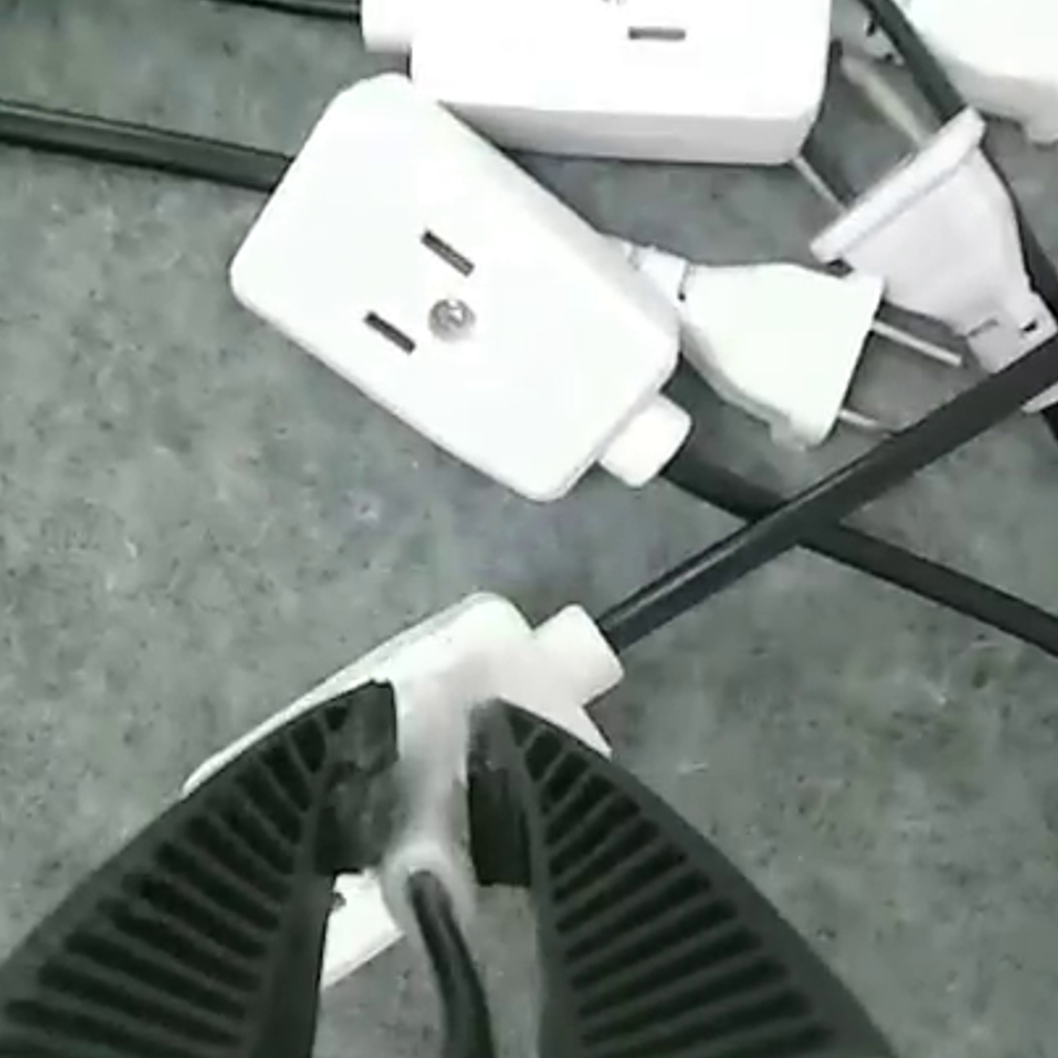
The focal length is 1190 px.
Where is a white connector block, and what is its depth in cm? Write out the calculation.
Pixel: (636, 35)
Endpoints: (366, 38), (828, 38)
Size in pixels = 828 - 366 = 462 px
Physical size ~ 5.2 cm
Distance = focal length * physical size / size in pixels = 1190 * 5.2 / 462 = 13.4 cm
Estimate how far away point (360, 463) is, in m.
0.156
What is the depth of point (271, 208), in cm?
13.5
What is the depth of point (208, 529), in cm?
15.5
